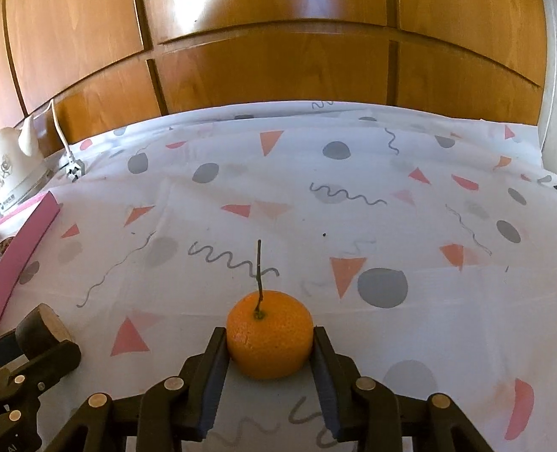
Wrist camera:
(1) Report the depth value at the mandarin orange near (269,334).
1. 3.7 inches 2. 1.7 inches 3. 0.8 inches 4. 7.8 inches
Solution: 1.
(2) Could you figure out which of the point at (205,284) and the point at (462,385) is farther away?
1. the point at (205,284) 2. the point at (462,385)
Solution: 1.
(3) Report the depth value at the point at (267,338).
1. 6.2 inches 2. 3.6 inches
Solution: 2.
(4) What's the range from the camera to the point at (78,147)?
1. 8.3 inches 2. 15.1 inches 3. 49.8 inches 4. 27.4 inches
Solution: 2.
(5) Which is nearer in depth, the point at (227,189) or the point at (254,375)?
1. the point at (254,375) 2. the point at (227,189)
Solution: 1.
(6) Let me know the depth of the point at (427,150).
1. 15.7 inches 2. 10.0 inches
Solution: 2.
